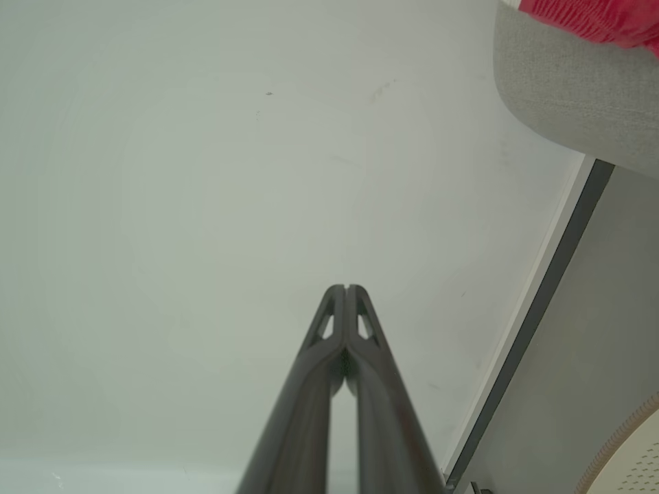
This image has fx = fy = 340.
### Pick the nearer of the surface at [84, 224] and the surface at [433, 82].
the surface at [433, 82]

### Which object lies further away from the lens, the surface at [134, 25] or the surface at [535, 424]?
the surface at [535, 424]

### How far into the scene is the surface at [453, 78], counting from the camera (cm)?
around 51 centimeters

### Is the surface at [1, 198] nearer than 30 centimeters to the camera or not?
no

